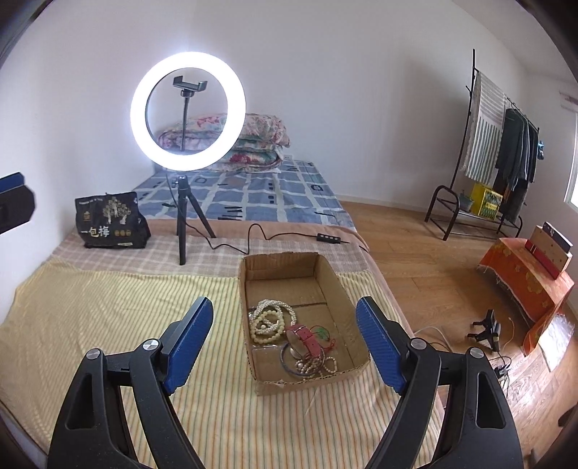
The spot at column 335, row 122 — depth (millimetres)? It's 1475 millimetres away.
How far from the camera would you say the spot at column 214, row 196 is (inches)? It's about 34.1 inches away.
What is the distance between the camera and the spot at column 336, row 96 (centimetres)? 136.0 centimetres from the camera.
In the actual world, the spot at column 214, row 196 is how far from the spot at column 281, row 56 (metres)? It's about 1.205 metres.
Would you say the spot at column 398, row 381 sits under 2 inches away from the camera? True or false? false
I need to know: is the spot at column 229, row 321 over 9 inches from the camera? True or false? true
